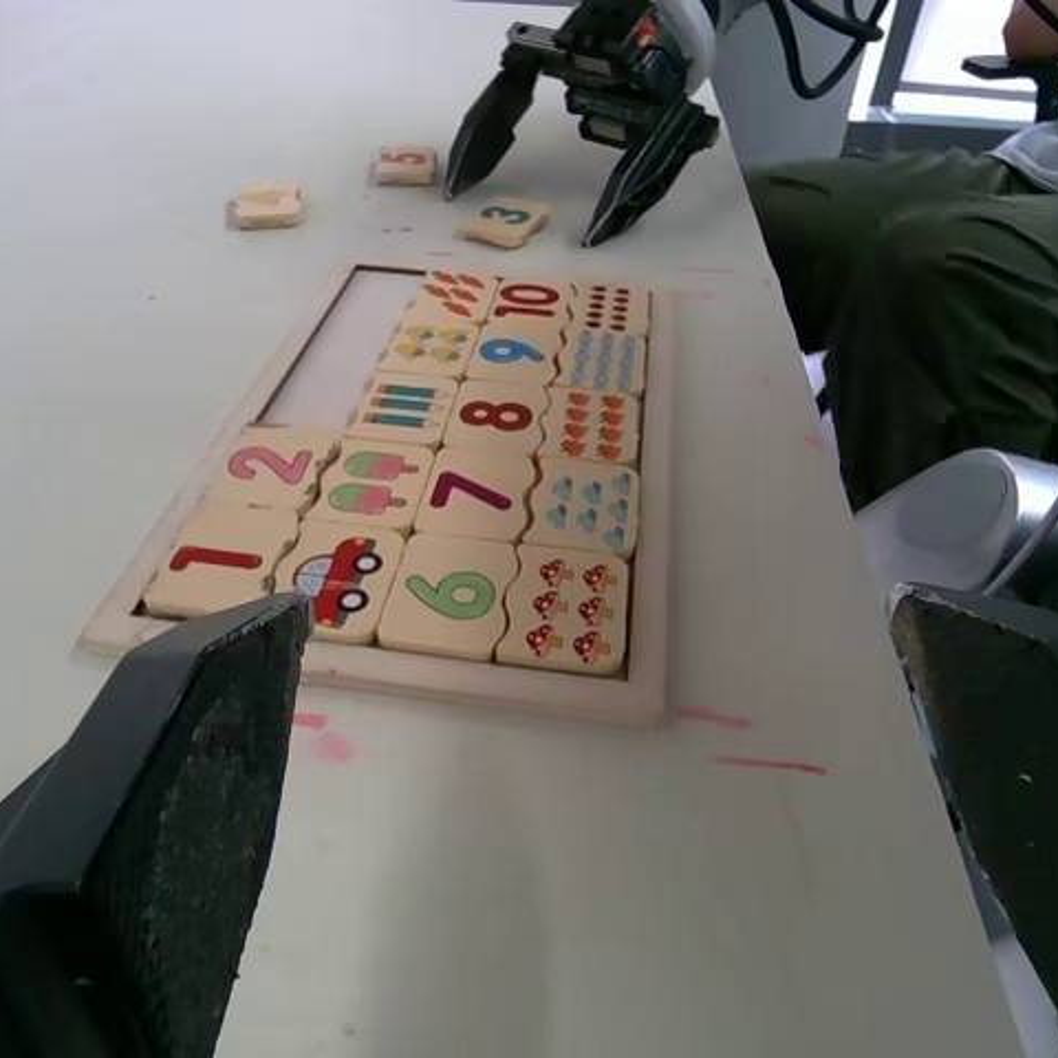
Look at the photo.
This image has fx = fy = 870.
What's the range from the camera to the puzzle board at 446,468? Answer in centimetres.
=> 24 cm
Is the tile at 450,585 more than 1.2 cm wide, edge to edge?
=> Yep
